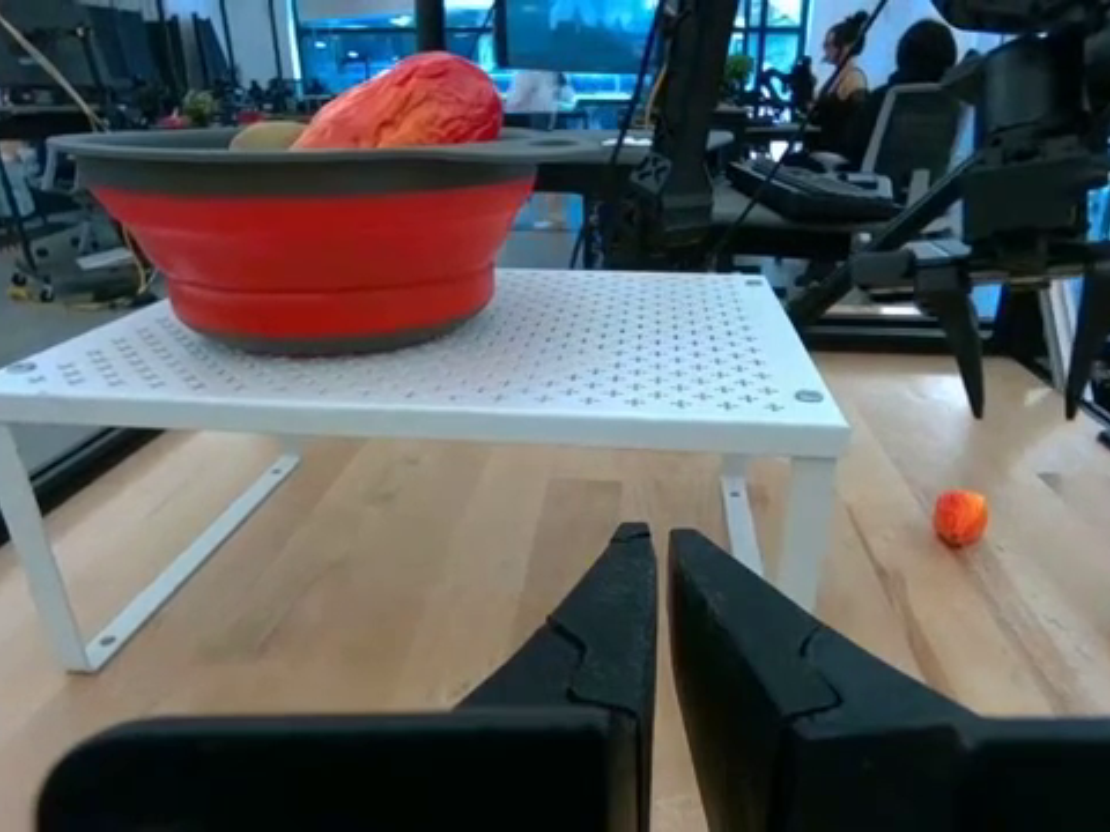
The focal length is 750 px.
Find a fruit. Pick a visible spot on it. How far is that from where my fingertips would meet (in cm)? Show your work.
Where the fingertips would meet: pixel (656, 553), depth ≈ 11.0 cm
Fruit: pixel (428, 102), depth ≈ 28.9 cm
Ahead = object depth − fingertip depth = 28.9 − 11.0 = 17.9 cm
Right of the fingertips ≈ -7.1 cm
Down from the fingertips ≈ -14.3 cm
Distance = √(ahead² + right² + down²) = √(17.9² + (-7.1)² + (-14.3)²) = 24.0 cm
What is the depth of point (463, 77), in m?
0.301
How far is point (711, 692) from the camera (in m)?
0.080
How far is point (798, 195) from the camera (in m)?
1.092
